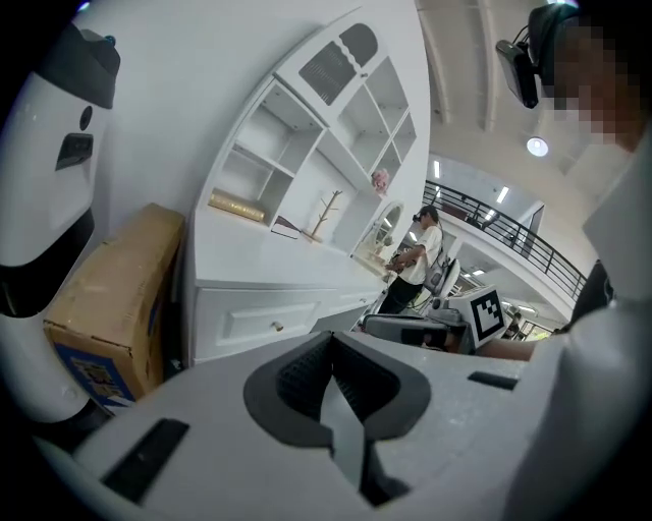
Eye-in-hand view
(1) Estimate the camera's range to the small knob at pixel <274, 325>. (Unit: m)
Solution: Close to 0.376 m.
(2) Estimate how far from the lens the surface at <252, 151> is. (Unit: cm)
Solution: The surface at <252, 151> sits about 41.2 cm away.
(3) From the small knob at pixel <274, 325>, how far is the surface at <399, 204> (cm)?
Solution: Just about 198.0 cm.
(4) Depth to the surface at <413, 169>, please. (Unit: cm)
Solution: That's 167.2 cm.
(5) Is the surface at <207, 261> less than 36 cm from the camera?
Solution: yes
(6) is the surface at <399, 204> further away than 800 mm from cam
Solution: yes
